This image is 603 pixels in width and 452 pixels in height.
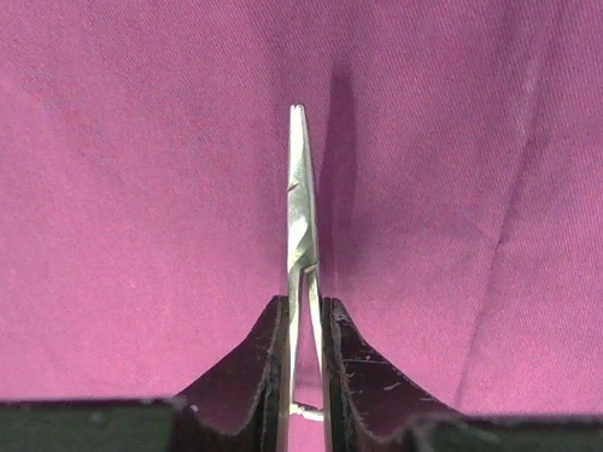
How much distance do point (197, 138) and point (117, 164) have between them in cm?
2.7

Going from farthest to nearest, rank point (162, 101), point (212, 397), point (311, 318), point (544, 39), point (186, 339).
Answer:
1. point (186, 339)
2. point (311, 318)
3. point (162, 101)
4. point (544, 39)
5. point (212, 397)

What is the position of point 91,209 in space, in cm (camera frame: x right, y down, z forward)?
(-6.4, -0.5, 15.8)

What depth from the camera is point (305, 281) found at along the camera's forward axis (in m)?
0.156

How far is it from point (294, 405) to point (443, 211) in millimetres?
97

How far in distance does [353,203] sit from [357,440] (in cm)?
8.7

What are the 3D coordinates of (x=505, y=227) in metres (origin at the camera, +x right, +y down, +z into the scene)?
(0.054, 0.000, 0.138)

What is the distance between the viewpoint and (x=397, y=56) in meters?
0.118

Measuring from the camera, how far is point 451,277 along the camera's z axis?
0.150 m

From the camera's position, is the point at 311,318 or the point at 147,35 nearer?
the point at 147,35

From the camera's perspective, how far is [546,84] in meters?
0.116

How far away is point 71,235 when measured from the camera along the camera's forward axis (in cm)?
16.6

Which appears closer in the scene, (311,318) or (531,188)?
(531,188)

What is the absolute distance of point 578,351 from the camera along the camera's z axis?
0.519ft

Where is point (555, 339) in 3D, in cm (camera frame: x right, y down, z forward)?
(7.8, 3.5, 15.7)

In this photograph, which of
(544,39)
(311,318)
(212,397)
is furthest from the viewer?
(311,318)

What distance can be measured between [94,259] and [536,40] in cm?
14.1

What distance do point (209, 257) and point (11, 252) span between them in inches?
2.78

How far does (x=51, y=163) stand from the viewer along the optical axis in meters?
0.151

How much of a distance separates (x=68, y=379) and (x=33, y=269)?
58 mm

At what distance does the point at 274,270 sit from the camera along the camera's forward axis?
0.160m

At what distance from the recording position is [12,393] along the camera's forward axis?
22.4 cm
